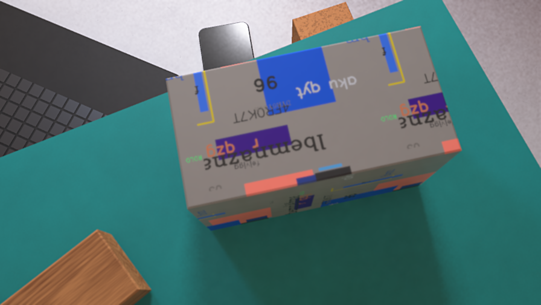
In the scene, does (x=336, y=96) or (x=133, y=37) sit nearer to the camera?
(x=336, y=96)

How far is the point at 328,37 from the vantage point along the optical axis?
33.0 cm

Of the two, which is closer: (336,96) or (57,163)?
(336,96)

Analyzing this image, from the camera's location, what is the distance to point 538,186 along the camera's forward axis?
0.983 ft

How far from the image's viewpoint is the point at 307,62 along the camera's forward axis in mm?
241

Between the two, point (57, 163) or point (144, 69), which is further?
point (144, 69)

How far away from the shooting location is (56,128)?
68.6cm

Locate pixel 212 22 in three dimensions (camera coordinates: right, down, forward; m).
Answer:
(-0.084, -0.189, 0.739)

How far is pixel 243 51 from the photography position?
0.716m

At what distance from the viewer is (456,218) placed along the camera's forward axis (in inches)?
11.64

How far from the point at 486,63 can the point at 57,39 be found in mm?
610

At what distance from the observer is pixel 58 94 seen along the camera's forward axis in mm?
700

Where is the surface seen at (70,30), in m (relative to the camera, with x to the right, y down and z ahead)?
(-0.288, -0.176, 0.730)

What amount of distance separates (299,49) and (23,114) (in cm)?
51.1

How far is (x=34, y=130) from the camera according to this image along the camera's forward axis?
68.7cm

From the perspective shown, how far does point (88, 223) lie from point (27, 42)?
1.728ft

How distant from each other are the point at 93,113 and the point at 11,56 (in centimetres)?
15.3

